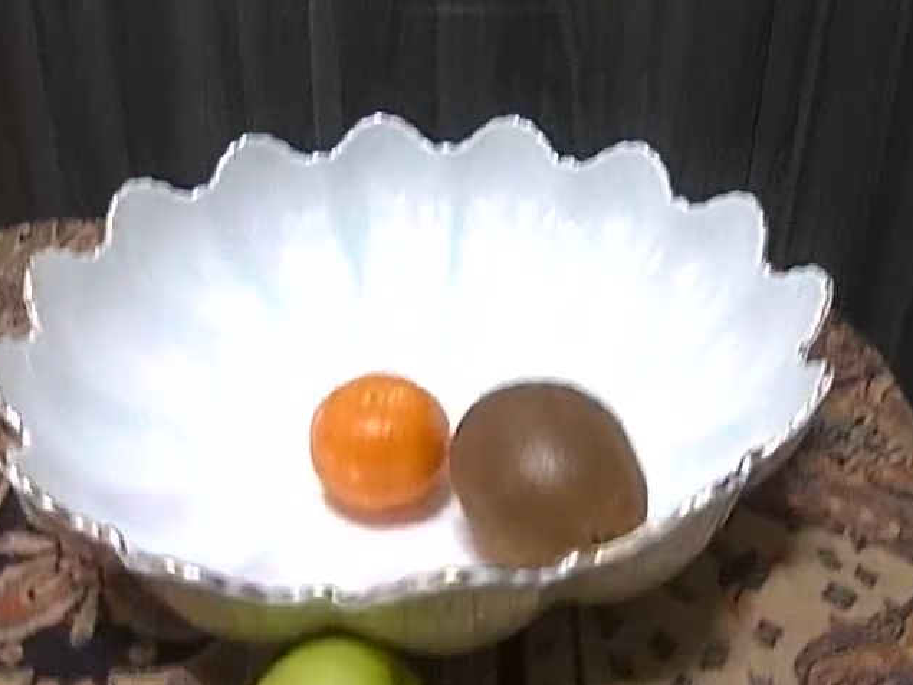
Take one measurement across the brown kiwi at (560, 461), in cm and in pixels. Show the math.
Actual span ≈ 5.0 cm
Endpoints: (459, 500), (627, 436)
Span in the image = √((627 − 459)² + (500 − 436)²) = 180 px
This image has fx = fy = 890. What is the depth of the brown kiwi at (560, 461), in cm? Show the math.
Depth = focal length × actual span / span in the image = 890 × 5.0 / 180 = 24.7 cm
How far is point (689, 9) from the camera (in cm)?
68.7
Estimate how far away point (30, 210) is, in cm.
75.2
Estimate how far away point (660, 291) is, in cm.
35.2
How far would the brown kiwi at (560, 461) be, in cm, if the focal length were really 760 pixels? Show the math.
Depth = focal length × actual span / span in the image = 760 × 5.0 / 180 = 21.1 cm
